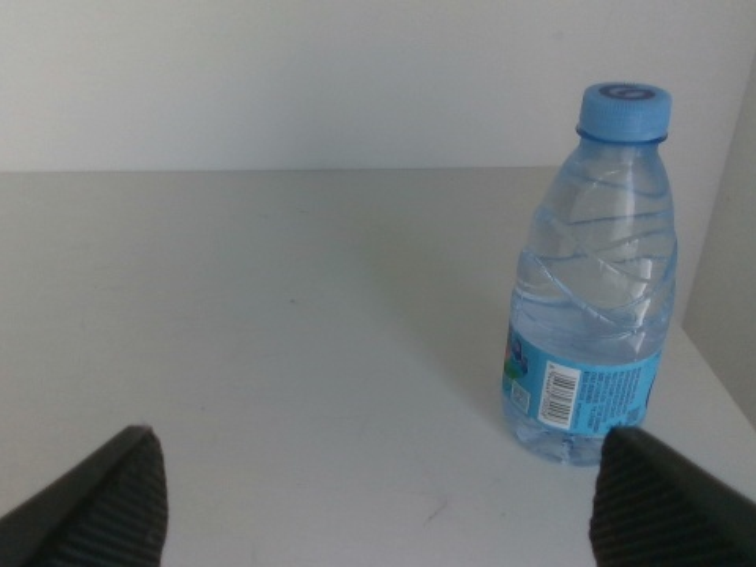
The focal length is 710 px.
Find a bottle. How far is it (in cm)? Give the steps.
Position in the image: (592, 293)
Opposite edges: (561, 462), (633, 84)
Span in pixels = sqrt((633 - 561)^2 + (462 - 84)^2) = 385 px
Real span ≈ 16.3 cm
Distance from the camera = focal length * real span / span in pixels = 710 * 16.3 / 385 = 30.1 cm
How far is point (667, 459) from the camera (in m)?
0.100
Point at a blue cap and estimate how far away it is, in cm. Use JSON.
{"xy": [624, 107], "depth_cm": 24.6}
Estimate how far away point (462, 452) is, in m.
0.334
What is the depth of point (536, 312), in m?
0.292
